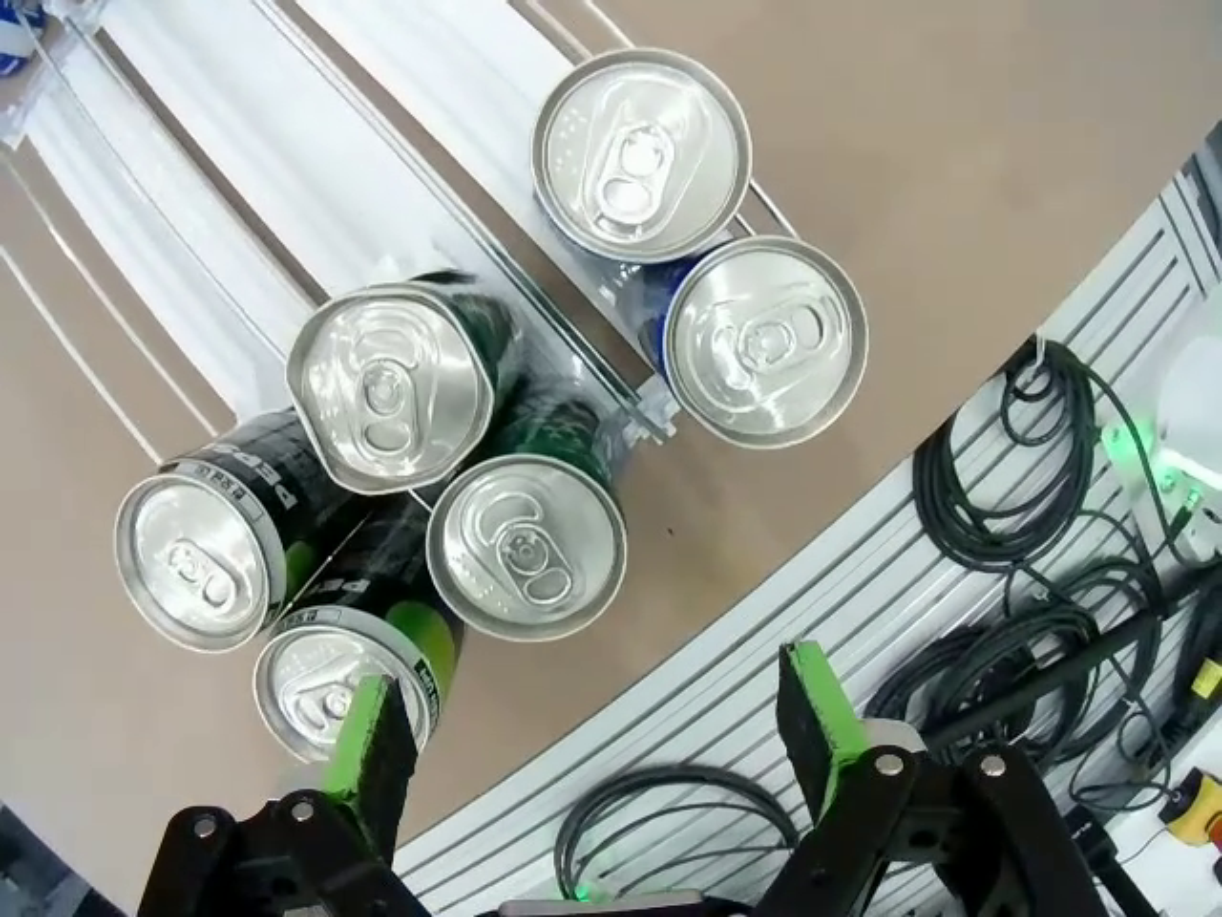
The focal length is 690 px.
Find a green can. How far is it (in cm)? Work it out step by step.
Location: (527, 533)
Edges: (470, 469), (621, 578)
Size in the image = sqrt((621 - 470)^2 + (578 - 469)^2) = 186 px
Actual size: about 4.7 cm
Distance = focal length * actual size / size in the image = 690 * 4.7 / 186 = 17.4 cm
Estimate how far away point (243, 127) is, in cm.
25.8
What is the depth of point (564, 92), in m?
0.145
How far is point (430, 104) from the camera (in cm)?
26.1
